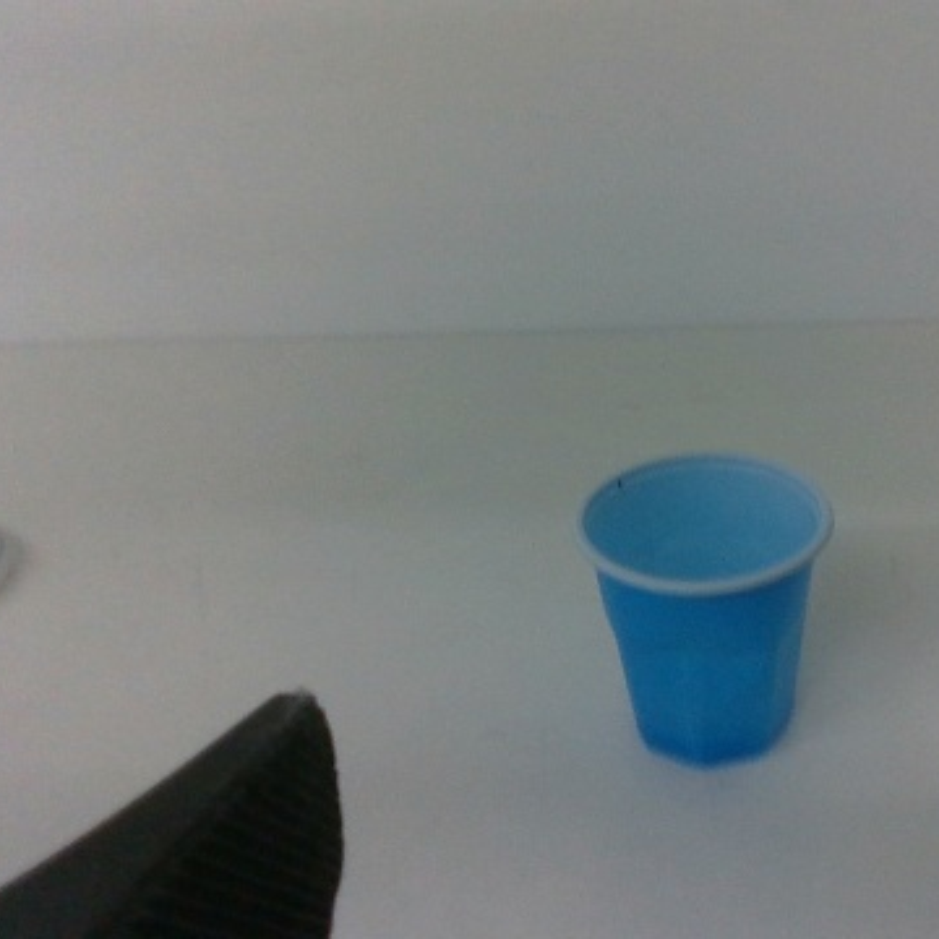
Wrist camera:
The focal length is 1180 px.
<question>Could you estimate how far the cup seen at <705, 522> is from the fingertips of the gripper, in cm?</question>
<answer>23.7 cm.</answer>
